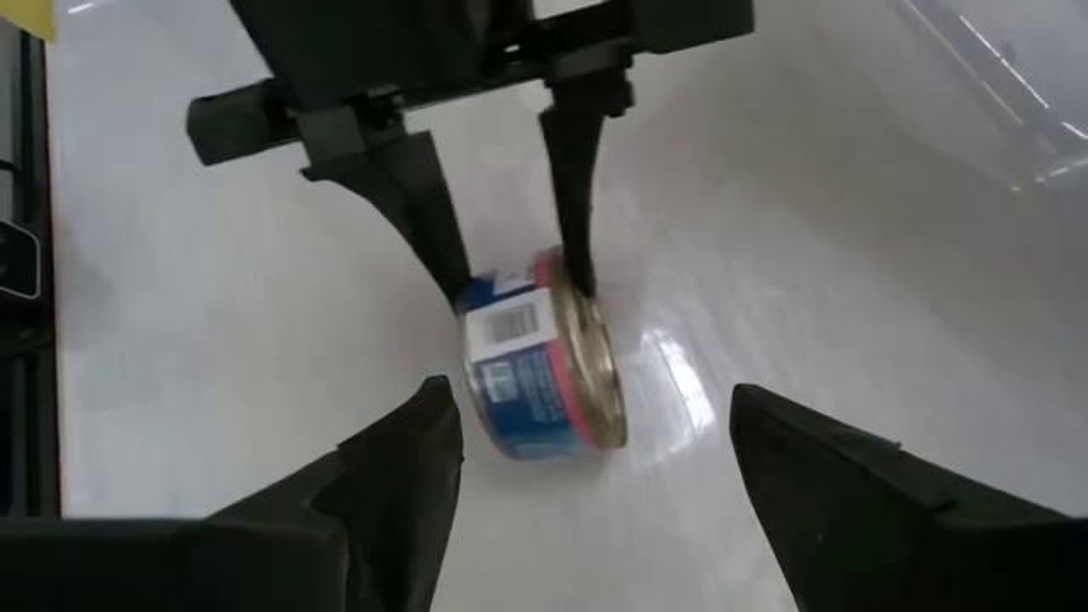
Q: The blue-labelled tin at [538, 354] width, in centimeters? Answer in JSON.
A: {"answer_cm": 5.9}
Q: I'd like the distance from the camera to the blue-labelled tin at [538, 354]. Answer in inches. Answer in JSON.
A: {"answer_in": 7.9}
